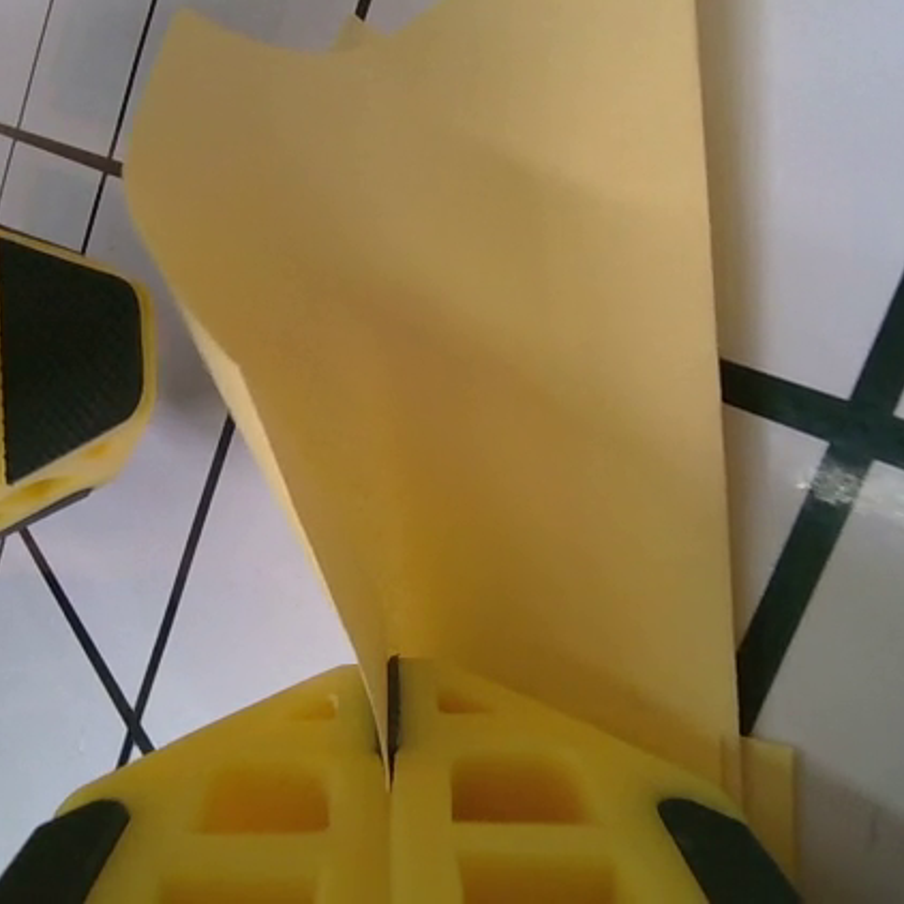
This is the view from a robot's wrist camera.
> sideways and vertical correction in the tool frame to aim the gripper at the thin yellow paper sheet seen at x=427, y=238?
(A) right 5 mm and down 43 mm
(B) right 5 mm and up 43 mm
B
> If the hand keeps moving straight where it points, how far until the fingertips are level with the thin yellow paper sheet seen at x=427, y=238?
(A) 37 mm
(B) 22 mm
A
